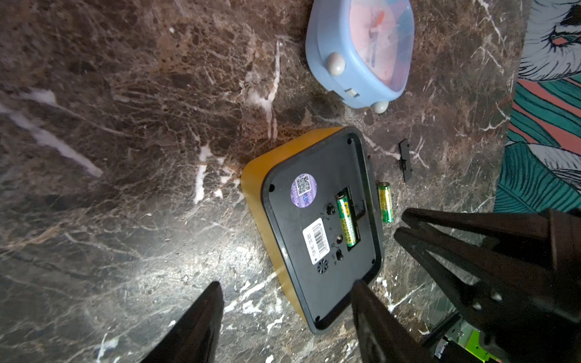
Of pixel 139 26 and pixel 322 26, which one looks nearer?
pixel 139 26

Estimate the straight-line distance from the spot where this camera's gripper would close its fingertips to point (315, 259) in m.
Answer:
0.072

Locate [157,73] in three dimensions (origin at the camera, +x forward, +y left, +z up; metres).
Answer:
(0.122, 0.077, 0.058)

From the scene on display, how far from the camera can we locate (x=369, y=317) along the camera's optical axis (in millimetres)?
76

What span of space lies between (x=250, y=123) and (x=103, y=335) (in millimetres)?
160

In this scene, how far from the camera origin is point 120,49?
0.368 feet

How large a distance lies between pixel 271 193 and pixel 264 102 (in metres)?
0.071

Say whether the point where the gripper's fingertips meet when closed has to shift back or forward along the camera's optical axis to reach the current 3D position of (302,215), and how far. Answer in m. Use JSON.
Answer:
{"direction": "forward", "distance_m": 0.053}

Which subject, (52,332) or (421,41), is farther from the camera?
(421,41)

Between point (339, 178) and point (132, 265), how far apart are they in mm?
153

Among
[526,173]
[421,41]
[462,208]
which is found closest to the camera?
[421,41]

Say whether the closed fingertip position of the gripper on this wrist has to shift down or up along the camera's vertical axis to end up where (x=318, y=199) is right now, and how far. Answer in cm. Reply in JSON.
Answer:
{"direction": "up", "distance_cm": 3.4}

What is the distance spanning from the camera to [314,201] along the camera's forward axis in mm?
153

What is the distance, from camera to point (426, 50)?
265mm

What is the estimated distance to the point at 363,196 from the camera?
0.599 feet

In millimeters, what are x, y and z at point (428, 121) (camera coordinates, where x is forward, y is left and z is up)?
(291, -205, 74)

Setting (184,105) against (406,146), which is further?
(406,146)

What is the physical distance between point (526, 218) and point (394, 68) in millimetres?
140

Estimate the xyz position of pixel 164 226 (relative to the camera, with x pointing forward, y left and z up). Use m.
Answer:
(0.136, 0.080, -0.031)

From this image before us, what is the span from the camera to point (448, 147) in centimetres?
33.5

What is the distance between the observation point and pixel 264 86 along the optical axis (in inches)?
6.21

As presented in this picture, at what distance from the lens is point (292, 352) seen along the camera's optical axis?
0.706 feet

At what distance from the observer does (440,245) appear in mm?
144

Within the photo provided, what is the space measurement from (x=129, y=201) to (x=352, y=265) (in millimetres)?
181

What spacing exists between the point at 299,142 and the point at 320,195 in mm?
41

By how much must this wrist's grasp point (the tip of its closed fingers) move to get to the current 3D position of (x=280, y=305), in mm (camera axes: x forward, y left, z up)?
(102, 5, -66)

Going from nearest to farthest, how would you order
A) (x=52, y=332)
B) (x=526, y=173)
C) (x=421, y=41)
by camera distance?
(x=52, y=332)
(x=421, y=41)
(x=526, y=173)
